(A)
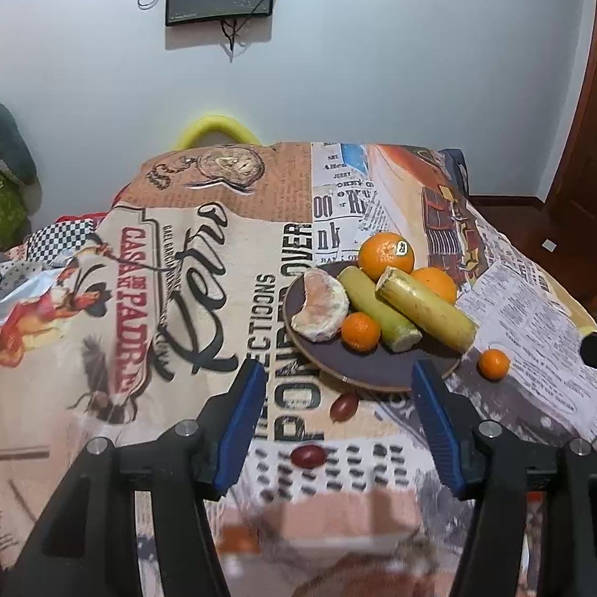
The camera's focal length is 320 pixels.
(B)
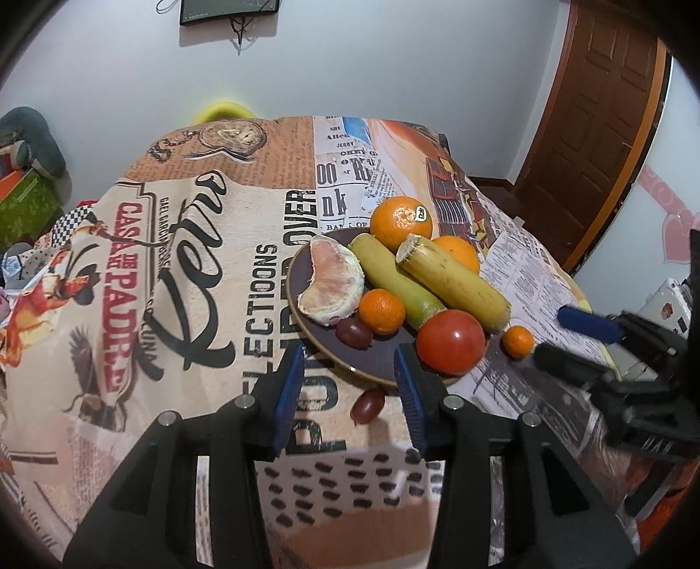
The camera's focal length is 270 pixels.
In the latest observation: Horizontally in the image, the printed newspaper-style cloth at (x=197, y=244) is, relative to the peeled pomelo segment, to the left.
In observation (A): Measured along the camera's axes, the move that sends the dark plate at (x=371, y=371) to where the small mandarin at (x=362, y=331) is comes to 1 centimeter left, 4 centimeters up and 1 centimeter forward.
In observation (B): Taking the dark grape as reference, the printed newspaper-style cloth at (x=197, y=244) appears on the left side in the photo.
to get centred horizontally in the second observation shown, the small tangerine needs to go left.
